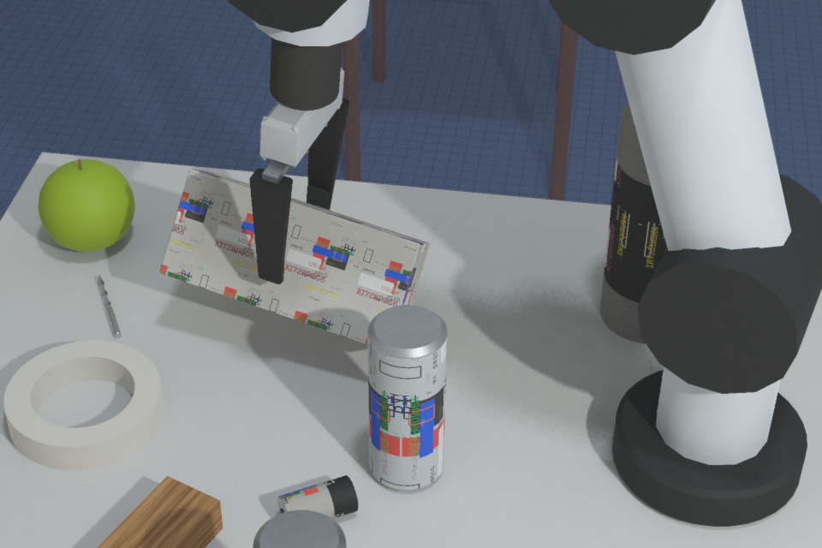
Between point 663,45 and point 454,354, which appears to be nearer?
point 663,45

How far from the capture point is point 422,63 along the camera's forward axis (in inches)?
124.17

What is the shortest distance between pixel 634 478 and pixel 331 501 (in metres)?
0.21

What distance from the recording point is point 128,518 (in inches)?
39.43

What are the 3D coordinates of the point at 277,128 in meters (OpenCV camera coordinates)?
(-0.090, -0.098, 1.011)

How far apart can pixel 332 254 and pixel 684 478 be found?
0.30 m

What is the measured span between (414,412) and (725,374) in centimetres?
20.7

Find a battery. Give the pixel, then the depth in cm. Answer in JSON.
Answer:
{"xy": [323, 498], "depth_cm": 102.1}

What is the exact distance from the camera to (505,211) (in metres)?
1.32

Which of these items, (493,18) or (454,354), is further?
(493,18)

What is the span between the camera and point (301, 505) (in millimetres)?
1016

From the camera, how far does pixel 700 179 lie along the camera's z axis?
90.1 centimetres

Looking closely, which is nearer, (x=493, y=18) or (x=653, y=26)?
(x=653, y=26)

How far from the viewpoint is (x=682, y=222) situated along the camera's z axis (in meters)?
0.93

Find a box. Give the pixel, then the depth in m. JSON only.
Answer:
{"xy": [318, 262], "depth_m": 1.121}

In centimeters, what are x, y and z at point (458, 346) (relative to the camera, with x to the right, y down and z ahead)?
(3.7, 5.7, 118.0)

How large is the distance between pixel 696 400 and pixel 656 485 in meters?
0.07

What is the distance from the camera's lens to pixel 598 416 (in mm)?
1120

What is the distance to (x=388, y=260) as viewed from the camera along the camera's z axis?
1.11 m
